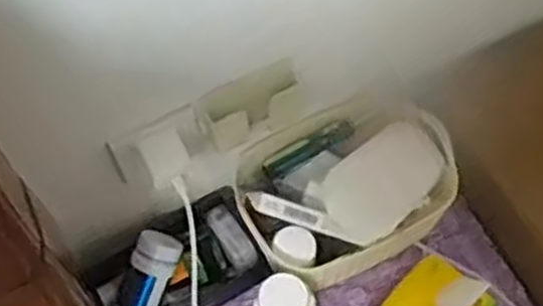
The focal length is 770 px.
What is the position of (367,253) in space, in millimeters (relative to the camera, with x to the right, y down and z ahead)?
(99, 104, 789)

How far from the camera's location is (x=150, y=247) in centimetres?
81.8

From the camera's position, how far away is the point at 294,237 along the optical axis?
81.2 cm

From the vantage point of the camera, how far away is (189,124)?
769 millimetres

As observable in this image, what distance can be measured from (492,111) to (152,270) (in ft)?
1.78

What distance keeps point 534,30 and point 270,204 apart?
0.50m

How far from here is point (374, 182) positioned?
0.79 m

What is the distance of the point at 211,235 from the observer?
874 mm

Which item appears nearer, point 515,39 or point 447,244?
point 447,244

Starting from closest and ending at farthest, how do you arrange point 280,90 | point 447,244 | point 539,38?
point 280,90 → point 447,244 → point 539,38

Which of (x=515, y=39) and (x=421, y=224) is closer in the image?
(x=421, y=224)

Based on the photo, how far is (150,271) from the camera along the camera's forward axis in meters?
0.81

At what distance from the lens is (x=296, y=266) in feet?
2.61

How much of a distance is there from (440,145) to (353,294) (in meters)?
0.20

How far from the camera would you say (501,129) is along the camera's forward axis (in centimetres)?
107.7

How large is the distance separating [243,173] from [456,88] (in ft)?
1.24

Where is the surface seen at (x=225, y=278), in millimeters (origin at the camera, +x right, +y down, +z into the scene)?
(-53, 144, 876)

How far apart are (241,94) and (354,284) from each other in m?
0.28

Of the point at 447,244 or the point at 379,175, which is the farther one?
the point at 447,244

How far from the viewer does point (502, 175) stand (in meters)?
1.08

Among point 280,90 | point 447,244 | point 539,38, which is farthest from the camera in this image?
point 539,38

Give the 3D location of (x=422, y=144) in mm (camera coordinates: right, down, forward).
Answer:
(164, -9, 828)

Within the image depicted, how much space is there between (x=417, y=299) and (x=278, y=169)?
0.698 feet
